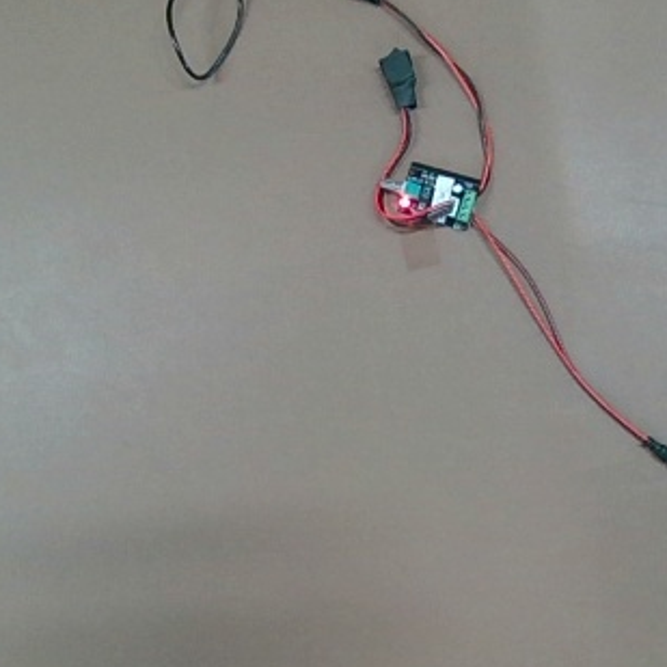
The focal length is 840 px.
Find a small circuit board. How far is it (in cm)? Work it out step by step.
Location: (447, 195)
Edges: (402, 186), (473, 206)
Apparent span = √((473 − 402)² + (206 − 186)²) = 74 px
Actual span ≈ 4.9 cm
Distance = focal length × actual span / apparent span = 840 × 4.9 / 74 = 55.6 cm
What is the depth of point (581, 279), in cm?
56.2
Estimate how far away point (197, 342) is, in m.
0.59
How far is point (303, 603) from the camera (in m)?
0.60
